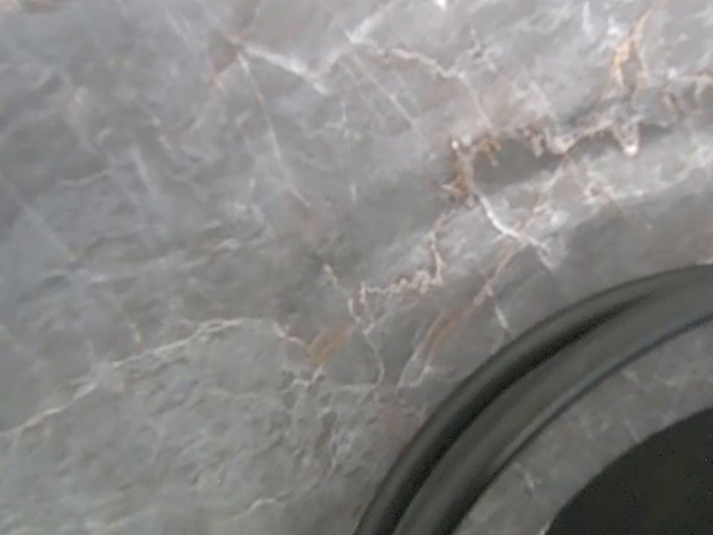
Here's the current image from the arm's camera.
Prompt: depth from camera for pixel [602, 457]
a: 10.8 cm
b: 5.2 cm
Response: a

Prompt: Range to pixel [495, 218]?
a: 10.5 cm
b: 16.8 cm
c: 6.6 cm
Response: a

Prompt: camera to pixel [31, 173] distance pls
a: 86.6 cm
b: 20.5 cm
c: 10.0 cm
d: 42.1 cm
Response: c

